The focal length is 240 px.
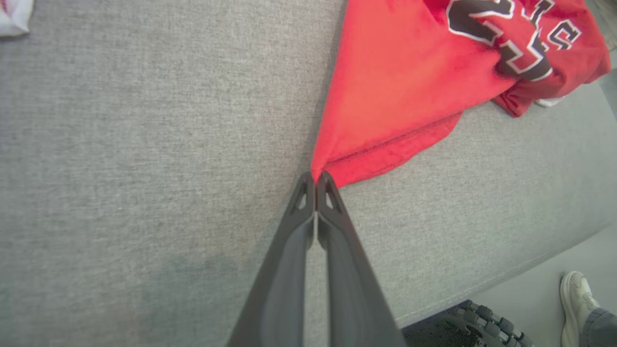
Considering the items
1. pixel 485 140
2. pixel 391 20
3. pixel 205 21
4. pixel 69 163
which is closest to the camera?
pixel 69 163

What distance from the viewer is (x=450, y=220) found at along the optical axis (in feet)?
0.531

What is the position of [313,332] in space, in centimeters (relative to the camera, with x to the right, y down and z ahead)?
(0.2, 8.3, 11.6)

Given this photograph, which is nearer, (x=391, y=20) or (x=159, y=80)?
(x=159, y=80)

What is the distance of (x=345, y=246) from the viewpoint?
69 millimetres

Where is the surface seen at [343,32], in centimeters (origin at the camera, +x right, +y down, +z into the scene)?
(2.3, -8.5, 14.9)

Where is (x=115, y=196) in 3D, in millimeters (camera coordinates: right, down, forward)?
(-80, 13, 96)

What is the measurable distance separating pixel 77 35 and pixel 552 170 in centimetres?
37.5

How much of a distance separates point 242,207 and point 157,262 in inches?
1.64

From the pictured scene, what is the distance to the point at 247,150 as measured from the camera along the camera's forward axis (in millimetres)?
119

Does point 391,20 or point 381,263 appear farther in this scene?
point 391,20

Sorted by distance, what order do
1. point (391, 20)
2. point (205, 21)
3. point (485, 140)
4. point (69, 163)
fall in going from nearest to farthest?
point (69, 163) → point (205, 21) → point (391, 20) → point (485, 140)

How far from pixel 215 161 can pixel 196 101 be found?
3.1 centimetres

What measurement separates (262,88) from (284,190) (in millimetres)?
56

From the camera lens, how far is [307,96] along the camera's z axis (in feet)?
0.448

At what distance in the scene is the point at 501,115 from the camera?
20.4 centimetres

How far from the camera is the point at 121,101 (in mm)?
103

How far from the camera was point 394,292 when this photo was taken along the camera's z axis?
138mm

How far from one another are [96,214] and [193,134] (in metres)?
0.050

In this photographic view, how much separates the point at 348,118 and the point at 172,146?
3.57 inches

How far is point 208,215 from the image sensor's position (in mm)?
108

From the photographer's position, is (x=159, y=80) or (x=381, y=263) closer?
(x=159, y=80)

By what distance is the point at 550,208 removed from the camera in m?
0.215
